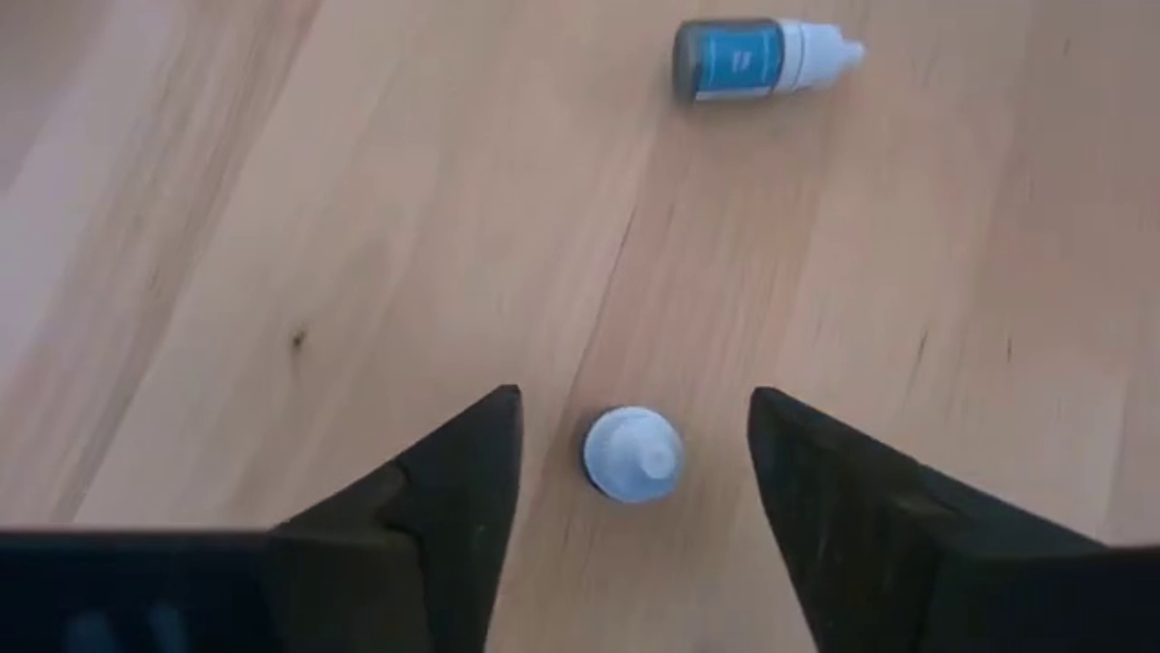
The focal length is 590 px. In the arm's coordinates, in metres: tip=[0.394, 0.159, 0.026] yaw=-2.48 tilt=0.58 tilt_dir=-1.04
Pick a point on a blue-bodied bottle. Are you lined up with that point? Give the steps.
Blue-bodied bottle: at (758, 58)
Spot straight below the gripper: (635, 428)
Offset right in the image ≈ 0.031 m
Offset up in the image ≈ 0.086 m
Image right, in the arm's axes = (cos(yaw), sin(yaw)) = (cos(-2.48), sin(-2.48)) = (-0.789, -0.614)
Image up, in the arm's axes = (-sin(yaw), cos(yaw)) = (0.614, -0.789)
Move = offset right × image right + offset up × image up = 0.031 × (-0.789, -0.614) + 0.086 × (0.614, -0.789) = (0.028, -0.087) m
Goal = tip + move = (0.394, 0.159) + (0.028, -0.087) = (0.422, 0.072) m
Distance to move = √(0.028² + (-0.087)²) = 0.091 m
Lined up (within 0.02 m)? 0.091 ≥ 0.02, so no
